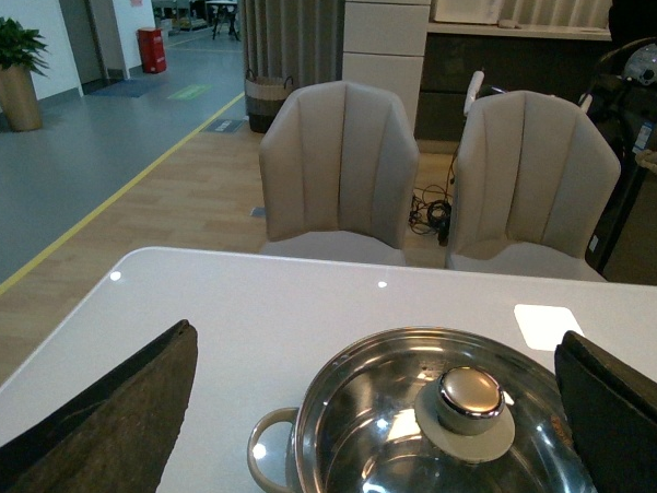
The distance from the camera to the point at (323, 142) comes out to 137.8 cm.
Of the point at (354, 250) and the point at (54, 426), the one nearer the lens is the point at (54, 426).
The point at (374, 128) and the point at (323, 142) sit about 16.8 cm from each other.
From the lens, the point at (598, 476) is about 8.5 cm away.
